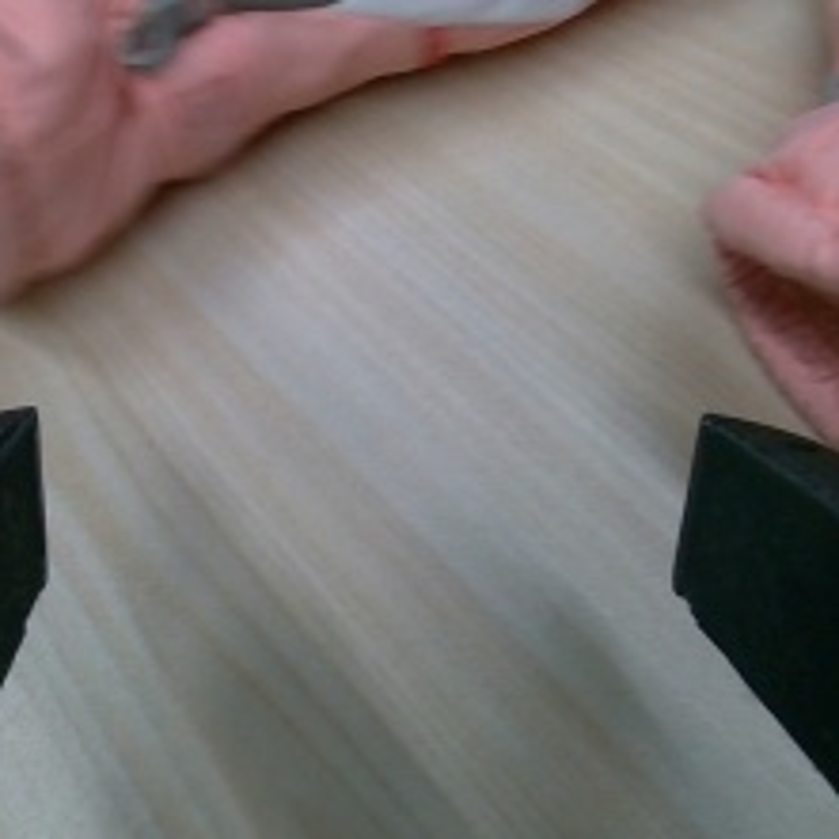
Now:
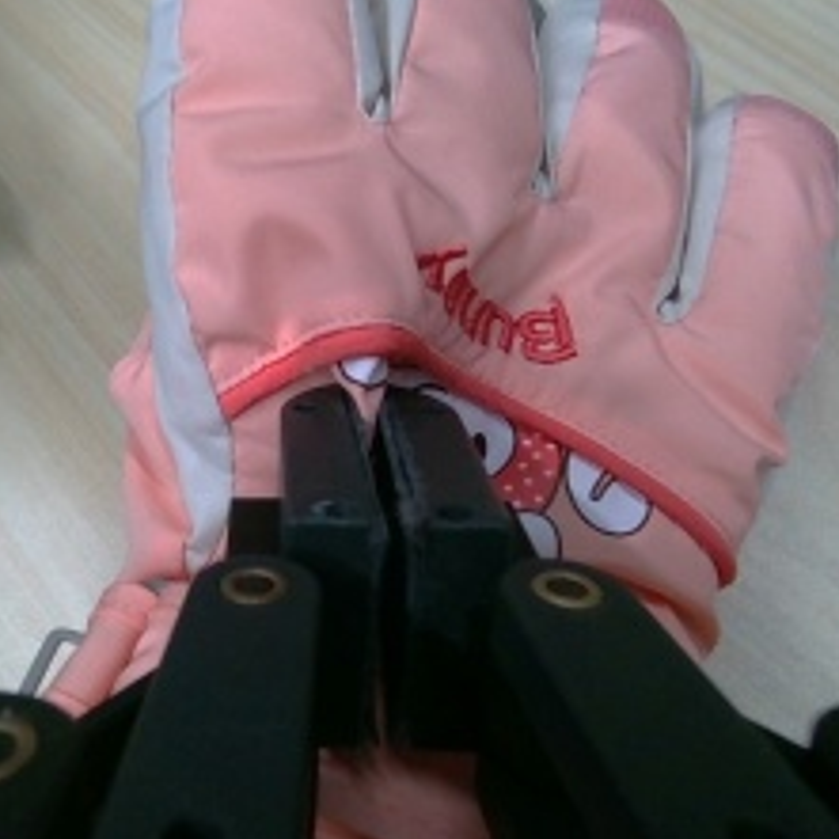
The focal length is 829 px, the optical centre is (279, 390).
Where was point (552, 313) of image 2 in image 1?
out of view
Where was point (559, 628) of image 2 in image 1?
on the gripper
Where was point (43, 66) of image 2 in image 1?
out of view
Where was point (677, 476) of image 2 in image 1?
out of view
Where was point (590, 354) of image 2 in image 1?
out of view
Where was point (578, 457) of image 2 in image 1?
out of view
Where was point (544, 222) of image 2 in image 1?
out of view
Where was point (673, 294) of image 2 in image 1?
out of view
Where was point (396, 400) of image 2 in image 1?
out of view
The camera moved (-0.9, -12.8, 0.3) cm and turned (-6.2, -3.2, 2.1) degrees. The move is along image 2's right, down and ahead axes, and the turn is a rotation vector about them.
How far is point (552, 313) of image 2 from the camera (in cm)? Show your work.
Same point in image 1: out of view, so can't triangulate
Estimated depth ≈ 10.8 cm
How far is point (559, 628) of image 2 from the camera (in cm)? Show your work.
Same point in image 1: it moves with the camera, so can't triangulate
Estimated depth ≈ 6.4 cm
